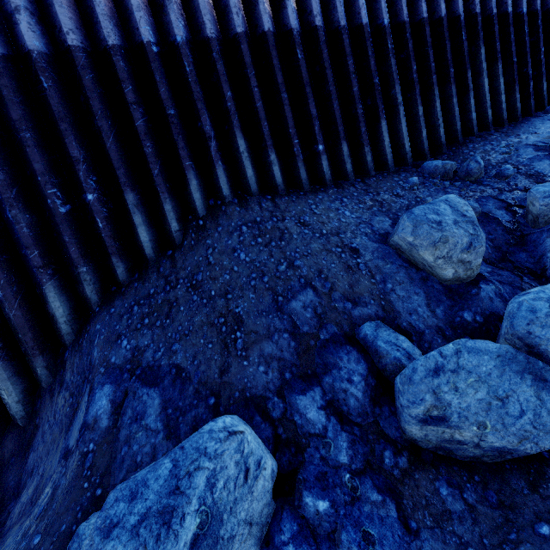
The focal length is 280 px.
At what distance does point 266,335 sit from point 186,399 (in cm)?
116

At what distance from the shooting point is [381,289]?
3.59m

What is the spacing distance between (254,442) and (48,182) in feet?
14.7

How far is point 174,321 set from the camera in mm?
3785

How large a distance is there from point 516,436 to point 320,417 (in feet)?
5.12

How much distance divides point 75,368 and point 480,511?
16.2ft

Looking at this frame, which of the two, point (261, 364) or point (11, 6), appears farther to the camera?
point (11, 6)

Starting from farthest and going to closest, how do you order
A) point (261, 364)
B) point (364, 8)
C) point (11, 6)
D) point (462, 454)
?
point (364, 8), point (11, 6), point (261, 364), point (462, 454)

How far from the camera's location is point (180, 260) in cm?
439

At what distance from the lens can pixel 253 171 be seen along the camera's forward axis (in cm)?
491

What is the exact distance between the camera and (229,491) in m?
2.01

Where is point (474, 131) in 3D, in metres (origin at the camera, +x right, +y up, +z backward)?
(4.60, 3.29, -6.33)

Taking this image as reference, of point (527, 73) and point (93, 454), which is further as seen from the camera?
point (527, 73)

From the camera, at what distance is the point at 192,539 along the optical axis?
5.71 ft

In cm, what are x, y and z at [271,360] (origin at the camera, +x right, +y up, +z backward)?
(-5, -100, -321)

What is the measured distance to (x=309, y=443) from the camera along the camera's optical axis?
8.68 feet

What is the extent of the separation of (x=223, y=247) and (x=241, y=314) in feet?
4.00

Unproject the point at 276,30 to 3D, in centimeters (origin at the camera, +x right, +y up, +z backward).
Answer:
(2, 433, -488)

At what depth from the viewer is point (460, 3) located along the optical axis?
5.84 metres

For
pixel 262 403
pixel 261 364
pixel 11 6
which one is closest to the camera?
pixel 262 403

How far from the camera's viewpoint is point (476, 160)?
4957 mm

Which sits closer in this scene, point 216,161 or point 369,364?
point 369,364

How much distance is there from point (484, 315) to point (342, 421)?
76.3 inches
